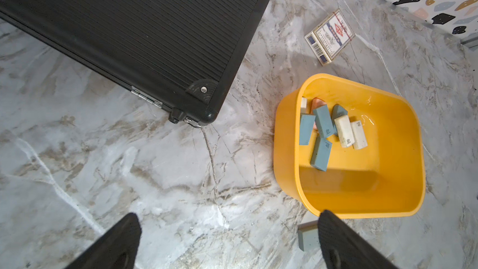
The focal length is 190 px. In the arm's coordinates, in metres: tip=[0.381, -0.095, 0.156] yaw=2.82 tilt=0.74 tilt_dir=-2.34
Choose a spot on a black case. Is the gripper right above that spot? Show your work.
Black case: pixel (153, 11)
Spot straight below the gripper: (185, 180)
Gap right in the image ≈ -0.047 m
Gap up in the image ≈ 0.156 m
Image right, in the arm's axes = (cos(yaw), sin(yaw)) = (cos(2.82), sin(2.82)) = (-0.949, 0.316)
Image up, in the arm's axes = (-sin(yaw), cos(yaw)) = (-0.316, -0.949)
Move = gap right * image right + gap up * image up = -0.047 * (-0.949, 0.316) + 0.156 * (-0.316, -0.949) = (-0.005, -0.163) m
Goal = tip + move = (0.381, -0.095) + (-0.005, -0.163) = (0.376, -0.258) m
Distance to move = sqrt((-0.005)^2 + (-0.163)^2) = 0.163 m
Lined up (within 0.02 m)? 0.163 >= 0.02, so no
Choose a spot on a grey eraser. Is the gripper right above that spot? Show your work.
Grey eraser: pixel (308, 236)
Spot straight below the gripper: (185, 180)
Gap right in the image ≈ 0.172 m
Gap up in the image ≈ -0.077 m
Image right, in the arm's axes = (cos(yaw), sin(yaw)) = (cos(2.82), sin(2.82)) = (-0.949, 0.316)
Image up, in the arm's axes = (-sin(yaw), cos(yaw)) = (-0.316, -0.949)
Move = gap right * image right + gap up * image up = 0.172 * (-0.949, 0.316) + (-0.077) * (-0.316, -0.949) = (-0.139, 0.127) m
Goal = tip + move = (0.381, -0.095) + (-0.139, 0.127) = (0.242, 0.032) m
Distance to move = sqrt((-0.139)^2 + 0.127^2) = 0.188 m
Lined up (within 0.02 m)? 0.188 >= 0.02, so no
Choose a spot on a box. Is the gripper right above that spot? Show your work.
Box: pixel (331, 35)
Spot straight below the gripper: (185, 180)
Gap right in the image ≈ 0.230 m
Gap up in the image ≈ 0.214 m
Image right, in the arm's axes = (cos(yaw), sin(yaw)) = (cos(2.82), sin(2.82)) = (-0.949, 0.316)
Image up, in the arm's axes = (-sin(yaw), cos(yaw)) = (-0.316, -0.949)
Move = gap right * image right + gap up * image up = 0.230 * (-0.949, 0.316) + 0.214 * (-0.316, -0.949) = (-0.286, -0.130) m
Goal = tip + move = (0.381, -0.095) + (-0.286, -0.130) = (0.095, -0.225) m
Distance to move = sqrt((-0.286)^2 + (-0.130)^2) = 0.314 m
Lined up (within 0.02 m)? 0.314 >= 0.02, so no
